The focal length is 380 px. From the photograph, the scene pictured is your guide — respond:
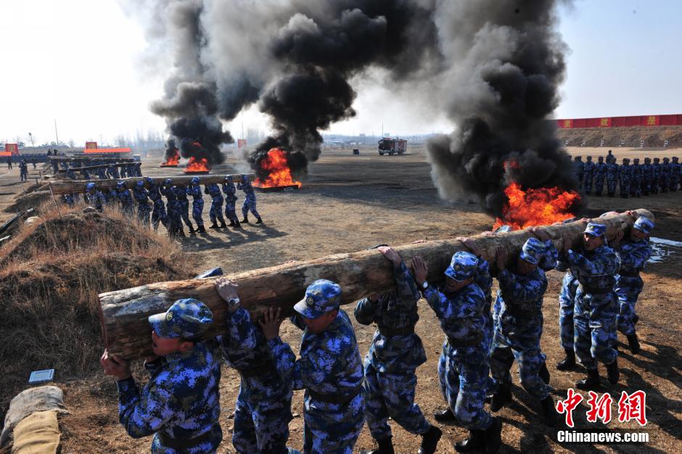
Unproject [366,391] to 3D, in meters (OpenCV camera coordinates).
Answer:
(0.27, 1.70, 3.91)

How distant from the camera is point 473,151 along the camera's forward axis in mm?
14719

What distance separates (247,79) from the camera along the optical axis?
3556 cm

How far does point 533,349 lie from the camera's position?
431cm

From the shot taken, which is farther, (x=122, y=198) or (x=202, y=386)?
(x=122, y=198)

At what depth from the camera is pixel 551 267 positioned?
15.0 feet

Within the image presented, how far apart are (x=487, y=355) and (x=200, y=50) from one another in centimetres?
4814

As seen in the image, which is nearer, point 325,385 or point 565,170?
point 325,385

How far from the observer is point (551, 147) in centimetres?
1324

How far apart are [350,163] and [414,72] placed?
25315 mm

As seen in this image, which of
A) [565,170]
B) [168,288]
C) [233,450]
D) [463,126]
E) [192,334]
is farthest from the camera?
[463,126]

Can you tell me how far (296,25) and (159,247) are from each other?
74.5 ft

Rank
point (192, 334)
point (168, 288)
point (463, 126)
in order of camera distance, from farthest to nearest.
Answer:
1. point (463, 126)
2. point (168, 288)
3. point (192, 334)

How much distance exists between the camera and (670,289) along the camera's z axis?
801 cm

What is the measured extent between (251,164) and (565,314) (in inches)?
1029

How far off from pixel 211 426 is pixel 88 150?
63.4 m

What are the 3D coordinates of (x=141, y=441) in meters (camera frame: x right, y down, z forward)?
(-2.18, 2.33, 4.12)

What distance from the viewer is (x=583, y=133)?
64.6 m

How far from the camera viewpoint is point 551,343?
603 cm

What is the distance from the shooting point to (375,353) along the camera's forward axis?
12.8ft

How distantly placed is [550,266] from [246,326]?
3616mm

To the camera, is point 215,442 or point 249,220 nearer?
point 215,442

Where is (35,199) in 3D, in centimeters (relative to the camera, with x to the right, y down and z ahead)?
(-1399, -128, 1736)
